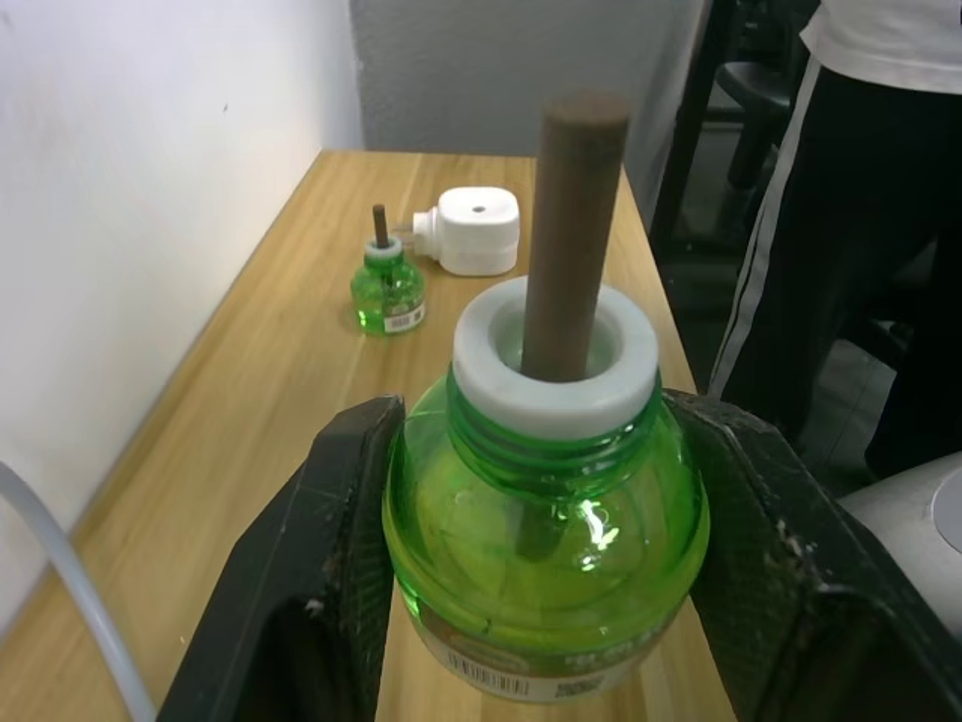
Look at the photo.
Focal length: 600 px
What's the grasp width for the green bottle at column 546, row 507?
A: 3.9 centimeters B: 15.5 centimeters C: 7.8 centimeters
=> A
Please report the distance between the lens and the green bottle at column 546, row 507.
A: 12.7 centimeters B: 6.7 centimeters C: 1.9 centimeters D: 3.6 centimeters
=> B
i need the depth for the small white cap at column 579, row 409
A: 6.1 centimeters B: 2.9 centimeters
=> A
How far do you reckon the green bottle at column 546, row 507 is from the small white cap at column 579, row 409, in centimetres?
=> 1.4 centimeters
